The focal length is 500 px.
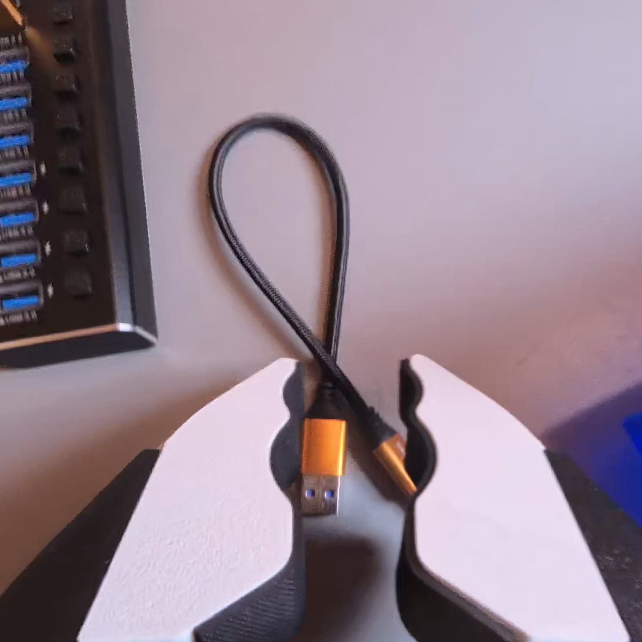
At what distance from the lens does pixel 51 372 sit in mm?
176

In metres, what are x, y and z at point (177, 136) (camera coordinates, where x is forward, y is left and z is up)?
(0.199, 0.052, 0.065)

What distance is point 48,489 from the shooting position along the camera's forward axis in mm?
163

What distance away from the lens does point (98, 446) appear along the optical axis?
0.166m

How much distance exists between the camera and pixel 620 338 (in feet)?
0.522

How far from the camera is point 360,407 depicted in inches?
6.17

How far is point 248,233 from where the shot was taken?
0.184 m

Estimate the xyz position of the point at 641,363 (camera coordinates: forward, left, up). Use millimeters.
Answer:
(156, -106, -15)

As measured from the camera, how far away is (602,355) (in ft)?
0.519

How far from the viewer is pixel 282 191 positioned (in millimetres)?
188

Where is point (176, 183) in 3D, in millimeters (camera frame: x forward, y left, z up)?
(193, 51, 47)

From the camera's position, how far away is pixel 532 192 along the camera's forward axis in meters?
0.178
